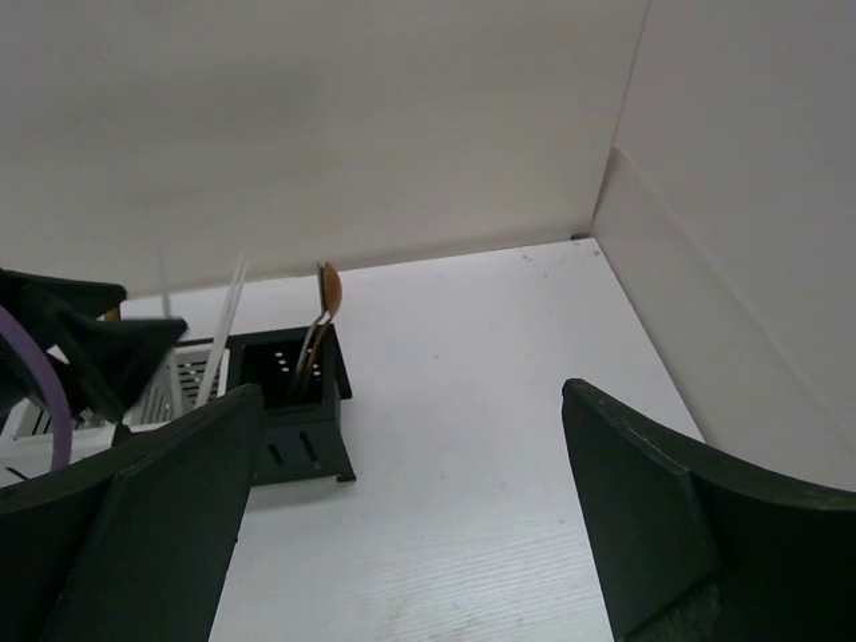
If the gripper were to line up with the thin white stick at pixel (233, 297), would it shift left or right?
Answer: The answer is left.
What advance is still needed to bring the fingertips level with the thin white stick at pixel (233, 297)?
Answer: 0.245 m.
